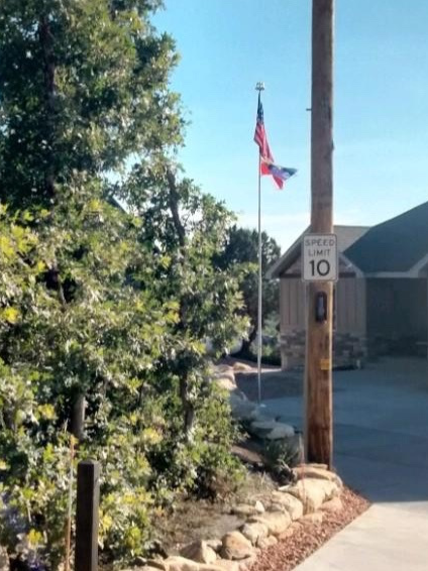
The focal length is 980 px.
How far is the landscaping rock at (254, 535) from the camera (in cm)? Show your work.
Opposite edges: (247, 522), (263, 539)
Physical span ≈ 20.5 cm
Span in the image = sqrt((263 - 247)^2 + (539 - 522)^2) = 23 px
Depth = focal length * physical span / span in the image = 980 * 20.5 / 23 = 873.5 cm
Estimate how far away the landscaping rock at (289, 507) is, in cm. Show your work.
Opposite edges: (273, 491), (301, 517)
Physical span ≈ 36.8 cm
Span in the image = sqrt((301 - 273)^2 + (517 - 491)^2) = 38 px
Depth = focal length * physical span / span in the image = 980 * 36.8 / 38 = 949.1 cm
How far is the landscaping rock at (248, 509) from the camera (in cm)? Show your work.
Opposite edges: (231, 512), (264, 506)
Physical span ≈ 32.1 cm
Span in the image = sqrt((264 - 231)^2 + (512 - 506)^2) = 34 px
Depth = focal length * physical span / span in the image = 980 * 32.1 / 34 = 925.2 cm
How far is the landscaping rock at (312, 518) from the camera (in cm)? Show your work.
Opposite edges: (298, 521), (323, 515)
Physical span ≈ 24.5 cm
Span in the image = sqrt((323 - 298)^2 + (521 - 515)^2) = 26 px
Depth = focal length * physical span / span in the image = 980 * 24.5 / 26 = 923.5 cm
